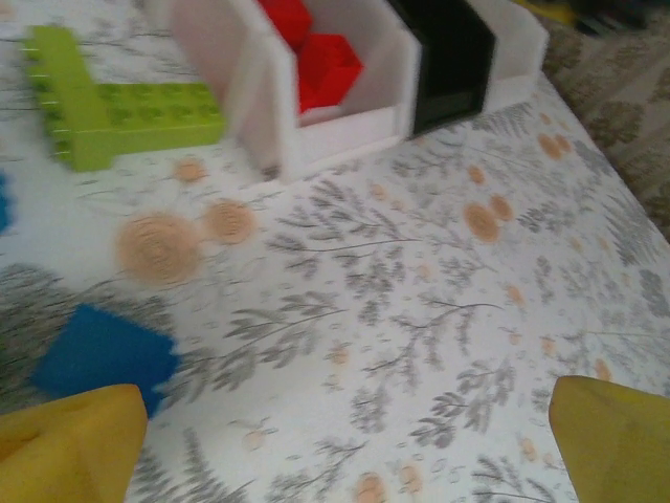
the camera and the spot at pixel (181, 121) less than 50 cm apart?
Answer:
yes
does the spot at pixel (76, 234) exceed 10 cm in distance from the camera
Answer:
yes
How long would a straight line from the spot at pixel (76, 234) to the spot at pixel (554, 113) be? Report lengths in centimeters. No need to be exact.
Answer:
approx. 58 cm
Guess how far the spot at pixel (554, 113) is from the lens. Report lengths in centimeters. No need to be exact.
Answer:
approx. 55 cm
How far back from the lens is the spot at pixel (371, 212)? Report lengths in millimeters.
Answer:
approx. 293 mm
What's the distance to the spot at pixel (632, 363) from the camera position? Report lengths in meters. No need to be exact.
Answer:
approx. 0.37 m
